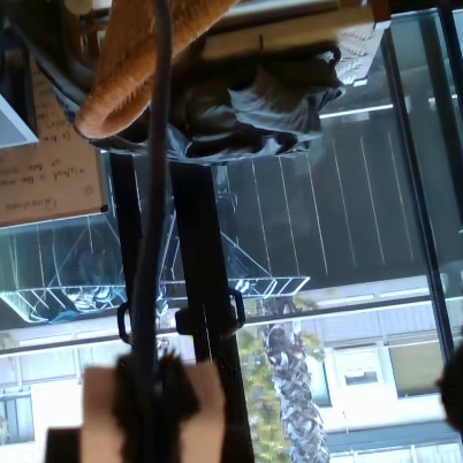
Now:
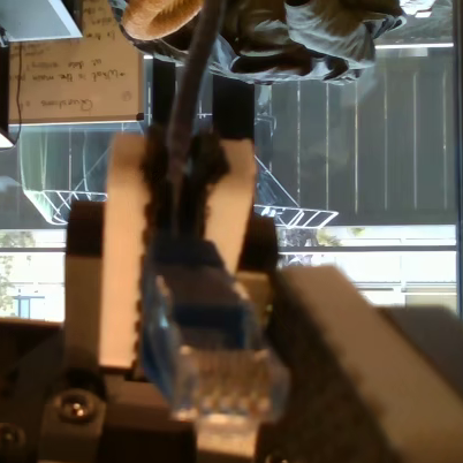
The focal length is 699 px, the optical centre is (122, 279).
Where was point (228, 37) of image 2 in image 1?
[179, 125]
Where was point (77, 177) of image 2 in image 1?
[50, 273]
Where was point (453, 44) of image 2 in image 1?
[392, 105]
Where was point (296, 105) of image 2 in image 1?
[253, 179]
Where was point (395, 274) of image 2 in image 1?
[375, 329]
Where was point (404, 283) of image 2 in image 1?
[386, 337]
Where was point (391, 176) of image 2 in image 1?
[354, 236]
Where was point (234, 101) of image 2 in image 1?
[194, 184]
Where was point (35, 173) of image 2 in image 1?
[7, 274]
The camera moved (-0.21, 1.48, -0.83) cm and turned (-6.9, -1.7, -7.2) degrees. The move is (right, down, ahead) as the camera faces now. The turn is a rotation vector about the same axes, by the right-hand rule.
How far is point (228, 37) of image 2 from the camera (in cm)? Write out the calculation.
Same point in image 1: (179, 125)
Lens distortion: small
Corrected for the turn = (179, 125) rotated by (6.9, 1.7, 7.2) degrees = (227, 44)
Shift in y = 44 - 37 = 7 px, too small to triangulate
Depth ~ 158.6 cm
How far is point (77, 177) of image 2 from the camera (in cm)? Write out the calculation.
Same point in image 1: (50, 273)
Lens distortion: small
Corrected for the turn = (50, 273) rotated by (6.9, 1.7, 7.2) degrees = (77, 181)
Shift in y = 181 - 177 = 4 px, too small to triangulate
Depth ~ 256.5 cm
